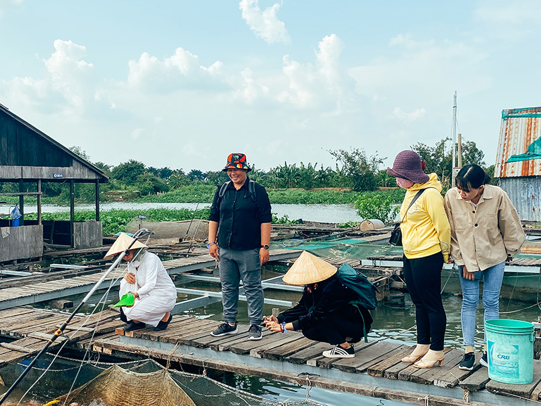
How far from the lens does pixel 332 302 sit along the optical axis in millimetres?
4963

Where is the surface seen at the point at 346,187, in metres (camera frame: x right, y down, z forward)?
(5.65, -1.18, 44.37)

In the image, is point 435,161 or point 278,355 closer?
point 278,355

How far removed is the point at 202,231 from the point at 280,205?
83.5 ft

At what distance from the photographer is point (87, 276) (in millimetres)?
9989

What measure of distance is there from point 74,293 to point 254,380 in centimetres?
347

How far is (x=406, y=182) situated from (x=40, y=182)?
12020 millimetres

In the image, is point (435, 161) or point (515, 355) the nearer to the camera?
point (515, 355)

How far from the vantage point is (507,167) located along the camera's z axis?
19.9 m

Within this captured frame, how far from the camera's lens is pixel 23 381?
6428 mm

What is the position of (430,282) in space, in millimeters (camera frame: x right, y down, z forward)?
(1174, 583, 4406)

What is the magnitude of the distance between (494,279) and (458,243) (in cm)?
36

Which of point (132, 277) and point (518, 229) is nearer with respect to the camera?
point (518, 229)

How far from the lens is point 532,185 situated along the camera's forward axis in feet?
64.1

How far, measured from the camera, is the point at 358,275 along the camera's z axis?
5080mm

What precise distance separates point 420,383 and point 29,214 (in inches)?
890

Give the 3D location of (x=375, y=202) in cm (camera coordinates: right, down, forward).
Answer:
(396, -3, 2244)

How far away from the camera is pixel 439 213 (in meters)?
4.39

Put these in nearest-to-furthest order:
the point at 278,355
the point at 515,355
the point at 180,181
the point at 515,355
the point at 278,355
the point at 180,181

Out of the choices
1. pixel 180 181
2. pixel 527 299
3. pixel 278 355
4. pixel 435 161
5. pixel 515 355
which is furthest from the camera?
pixel 180 181

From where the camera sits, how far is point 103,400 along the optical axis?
5.36 metres

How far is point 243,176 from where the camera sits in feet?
17.9

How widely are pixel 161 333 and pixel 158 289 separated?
0.46 metres
